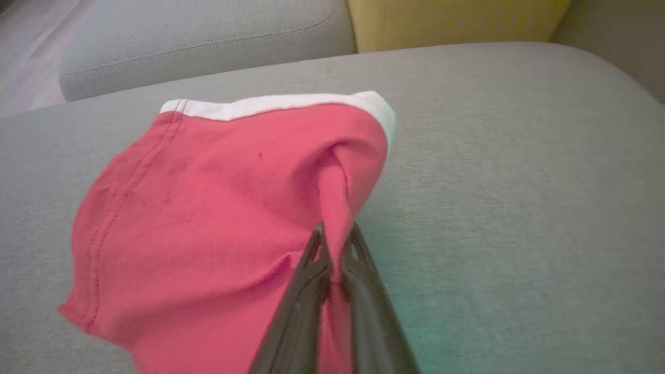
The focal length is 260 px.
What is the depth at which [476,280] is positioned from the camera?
157mm

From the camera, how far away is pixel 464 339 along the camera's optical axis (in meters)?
0.144

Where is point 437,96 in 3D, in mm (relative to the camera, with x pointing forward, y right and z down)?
(241, 100, -106)

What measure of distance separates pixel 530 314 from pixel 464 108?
6.84 inches

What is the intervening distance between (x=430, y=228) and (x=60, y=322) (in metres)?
0.262

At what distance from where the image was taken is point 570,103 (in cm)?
23.0

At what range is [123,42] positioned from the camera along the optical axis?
0.433 meters

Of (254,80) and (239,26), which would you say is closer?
(254,80)

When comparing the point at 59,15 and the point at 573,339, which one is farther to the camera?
the point at 59,15

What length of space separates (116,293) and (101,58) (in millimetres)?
527

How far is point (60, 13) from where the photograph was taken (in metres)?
1.551

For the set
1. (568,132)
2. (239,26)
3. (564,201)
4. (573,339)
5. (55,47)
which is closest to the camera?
(573,339)

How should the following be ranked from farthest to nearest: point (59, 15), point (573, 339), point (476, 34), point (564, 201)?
point (59, 15)
point (476, 34)
point (564, 201)
point (573, 339)

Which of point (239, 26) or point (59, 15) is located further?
point (59, 15)

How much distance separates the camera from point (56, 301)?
0.172 meters

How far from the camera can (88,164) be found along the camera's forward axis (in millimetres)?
238

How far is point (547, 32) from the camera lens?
0.372 m

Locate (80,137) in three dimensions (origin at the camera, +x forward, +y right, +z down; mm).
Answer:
(266, -273, -76)

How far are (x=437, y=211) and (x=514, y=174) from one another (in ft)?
0.230

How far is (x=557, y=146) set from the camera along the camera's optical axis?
203mm

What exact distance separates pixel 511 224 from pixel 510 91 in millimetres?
150

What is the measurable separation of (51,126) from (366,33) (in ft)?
1.498

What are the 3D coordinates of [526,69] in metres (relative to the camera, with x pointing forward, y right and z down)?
(0.262, 0.204, -0.146)
